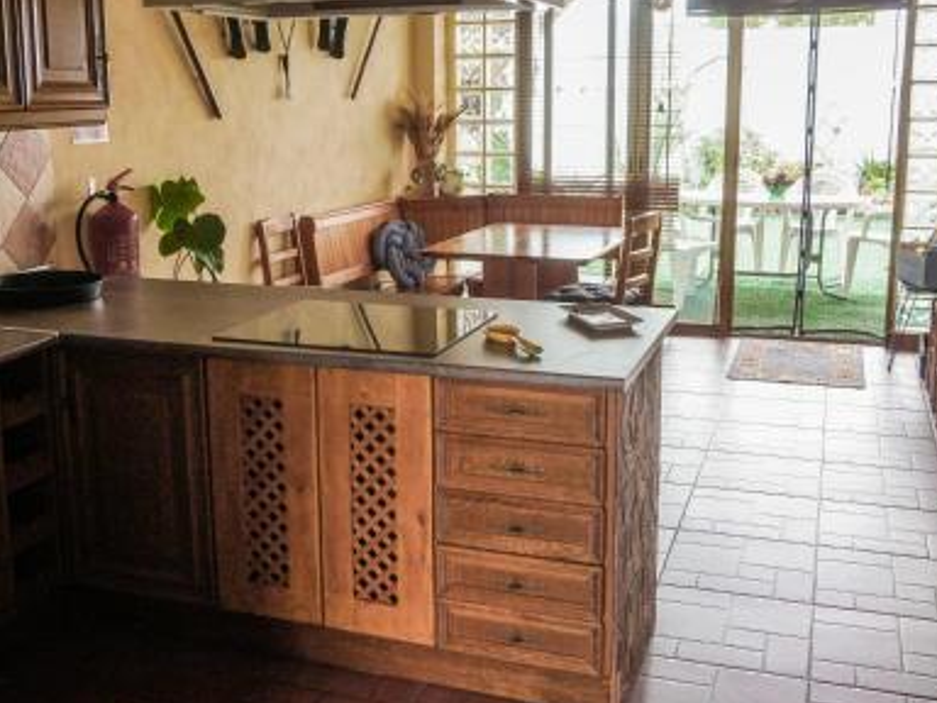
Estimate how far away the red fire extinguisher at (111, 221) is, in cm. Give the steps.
Opposite edges: (128, 167), (128, 276)
True size: about 39.5 cm
Size in the image = 276 - 167 = 109 px
Focal length: about 1110 px
Depth = focal length * true size / size in the image = 1110 * 39.5 / 109 = 402.2 cm
